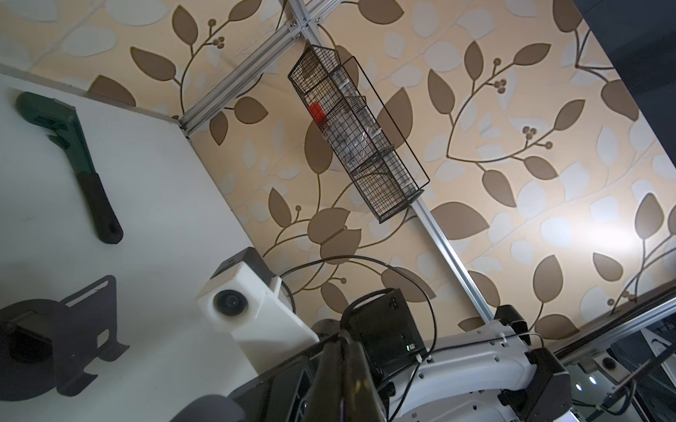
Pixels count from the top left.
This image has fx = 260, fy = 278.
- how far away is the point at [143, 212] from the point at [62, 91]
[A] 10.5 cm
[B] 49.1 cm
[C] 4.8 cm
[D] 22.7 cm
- [D] 22.7 cm
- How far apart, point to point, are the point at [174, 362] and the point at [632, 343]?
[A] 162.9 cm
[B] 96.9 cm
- [B] 96.9 cm
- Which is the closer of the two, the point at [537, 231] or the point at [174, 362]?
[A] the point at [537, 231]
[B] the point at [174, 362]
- [B] the point at [174, 362]
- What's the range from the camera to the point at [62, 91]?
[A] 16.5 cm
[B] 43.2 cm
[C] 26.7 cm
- [B] 43.2 cm
